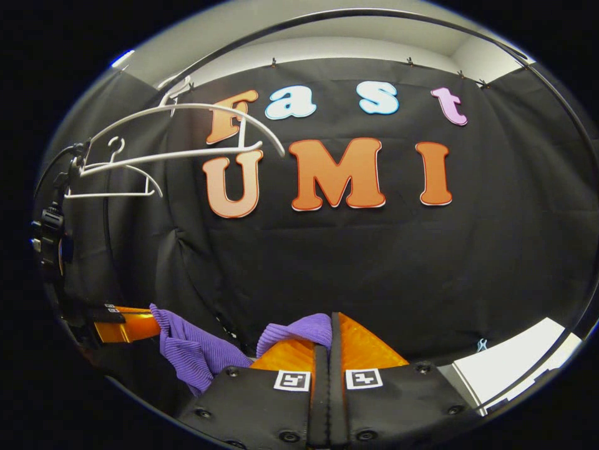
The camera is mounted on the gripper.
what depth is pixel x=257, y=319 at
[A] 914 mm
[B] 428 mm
A
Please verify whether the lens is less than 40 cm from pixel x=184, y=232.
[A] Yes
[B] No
B
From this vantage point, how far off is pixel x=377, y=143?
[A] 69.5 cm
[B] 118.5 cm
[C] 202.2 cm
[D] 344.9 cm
A
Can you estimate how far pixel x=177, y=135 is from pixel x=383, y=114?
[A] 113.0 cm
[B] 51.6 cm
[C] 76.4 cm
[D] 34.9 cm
A
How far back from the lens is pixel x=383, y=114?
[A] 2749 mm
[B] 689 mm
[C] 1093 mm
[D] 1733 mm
B
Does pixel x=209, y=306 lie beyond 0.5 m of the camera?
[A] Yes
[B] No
A
